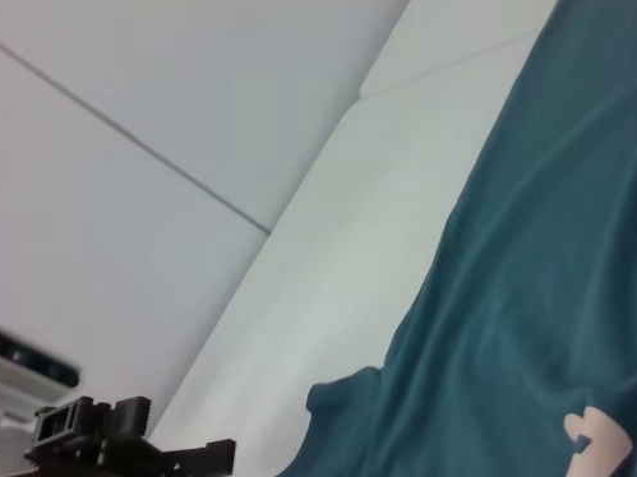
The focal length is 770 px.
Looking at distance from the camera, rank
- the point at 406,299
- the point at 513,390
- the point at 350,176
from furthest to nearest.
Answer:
the point at 350,176 → the point at 406,299 → the point at 513,390

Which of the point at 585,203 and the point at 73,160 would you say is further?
the point at 73,160

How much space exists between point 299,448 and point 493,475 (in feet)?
0.711

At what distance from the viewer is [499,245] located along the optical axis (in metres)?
0.470

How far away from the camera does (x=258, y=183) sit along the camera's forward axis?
931 millimetres

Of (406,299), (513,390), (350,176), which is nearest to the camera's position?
(513,390)

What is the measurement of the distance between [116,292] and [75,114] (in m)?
0.203

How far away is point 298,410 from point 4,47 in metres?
0.503

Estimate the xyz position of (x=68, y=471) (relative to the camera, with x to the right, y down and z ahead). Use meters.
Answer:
(-0.136, 0.126, 0.423)

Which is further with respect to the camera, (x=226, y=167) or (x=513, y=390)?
(x=226, y=167)

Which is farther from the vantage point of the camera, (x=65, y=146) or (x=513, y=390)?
(x=65, y=146)

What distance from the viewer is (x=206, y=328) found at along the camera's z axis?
2.966 feet

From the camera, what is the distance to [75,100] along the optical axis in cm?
84.1

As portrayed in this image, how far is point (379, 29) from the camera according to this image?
3.211ft

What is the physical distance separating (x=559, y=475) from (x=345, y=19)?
2.417ft

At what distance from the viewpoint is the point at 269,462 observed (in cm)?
57.7

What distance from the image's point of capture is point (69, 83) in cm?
83.6

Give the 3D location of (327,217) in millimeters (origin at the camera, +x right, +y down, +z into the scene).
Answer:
(9, -21, 776)

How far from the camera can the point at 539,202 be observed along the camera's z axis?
0.465 meters

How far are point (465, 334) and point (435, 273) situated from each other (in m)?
0.069

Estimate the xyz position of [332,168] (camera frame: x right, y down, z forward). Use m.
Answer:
(0.015, -0.076, 0.846)

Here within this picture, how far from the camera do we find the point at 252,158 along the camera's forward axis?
3.040 ft

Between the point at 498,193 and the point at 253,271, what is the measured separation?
1.463 feet
